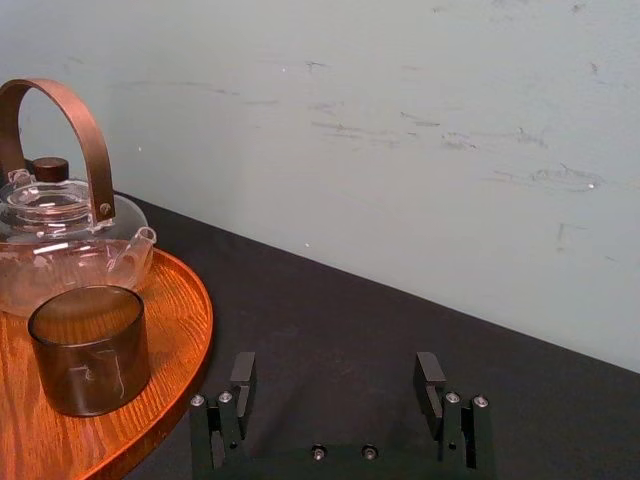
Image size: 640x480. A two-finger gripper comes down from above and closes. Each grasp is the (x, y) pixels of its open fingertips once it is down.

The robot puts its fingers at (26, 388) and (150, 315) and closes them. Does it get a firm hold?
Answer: Yes

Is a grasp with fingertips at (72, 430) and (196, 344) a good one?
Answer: No

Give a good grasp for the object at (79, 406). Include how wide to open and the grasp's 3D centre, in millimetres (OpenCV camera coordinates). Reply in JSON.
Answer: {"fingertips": [[15, 366], [162, 330]], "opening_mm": 86, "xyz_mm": [-152, 68, 262]}

